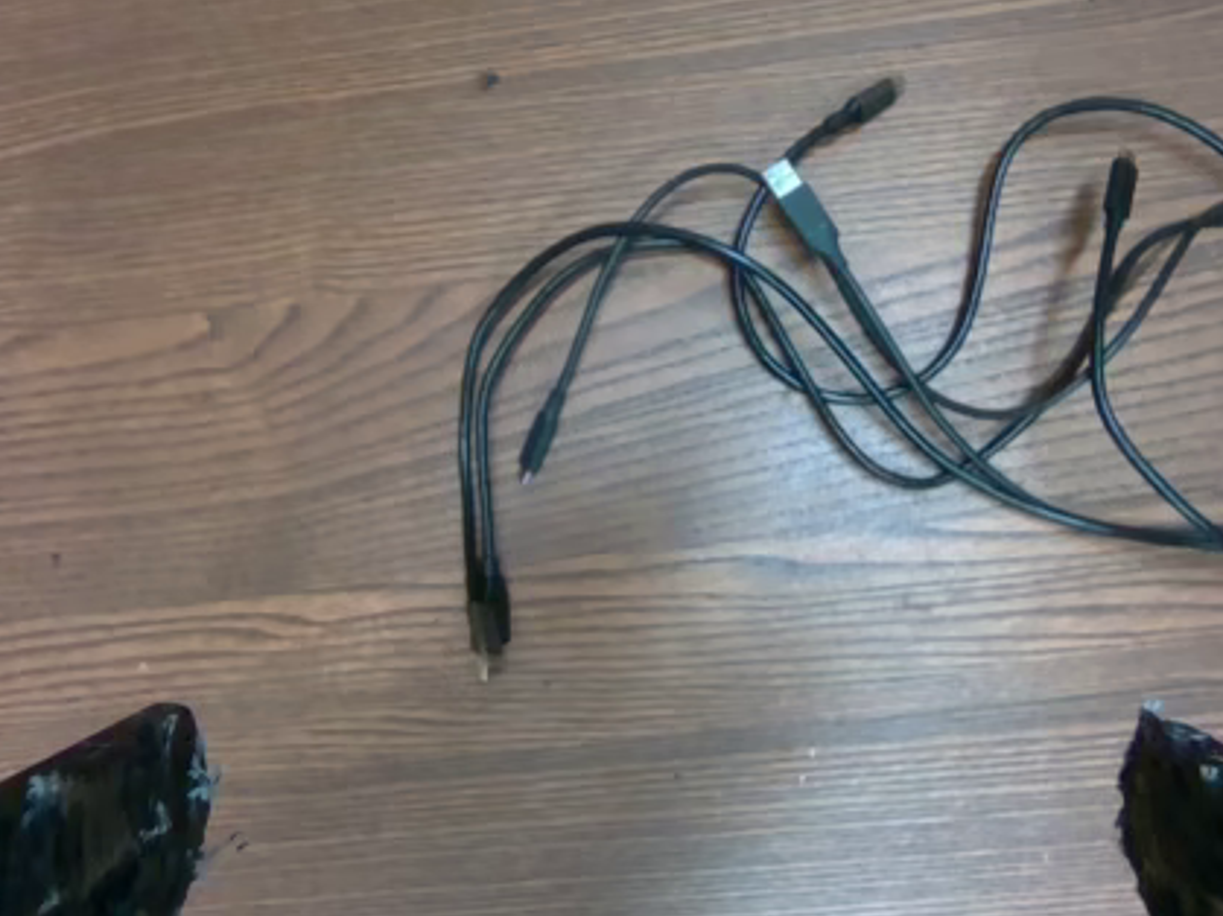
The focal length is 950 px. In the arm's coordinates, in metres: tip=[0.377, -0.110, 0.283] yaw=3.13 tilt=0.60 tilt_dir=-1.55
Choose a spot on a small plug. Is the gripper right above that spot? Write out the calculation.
Small plug: at (541, 430)
Spot straight below the gripper: (687, 611)
Error right in the image: about -0.061 m
Error up in the image: about 0.072 m
Image right, in the arm's axes = (cos(yaw), sin(yaw)) = (cos(3.13), sin(3.13)) = (-1.000, 0.012)
Image up, in the arm's axes = (-sin(yaw), cos(yaw)) = (-0.012, -1.000)
Move = error right * image right + error up * image up = -0.061 * (-1.000, 0.012) + 0.072 * (-0.012, -1.000) = (0.060, -0.073) m
Goal = tip + move = (0.377, -0.110) + (0.060, -0.073) = (0.437, -0.183) m
Length of the move = sqrt(0.060^2 + (-0.073)^2) = 0.094 m
Lined up (within 0.02 m)? 0.094 >= 0.02, so no
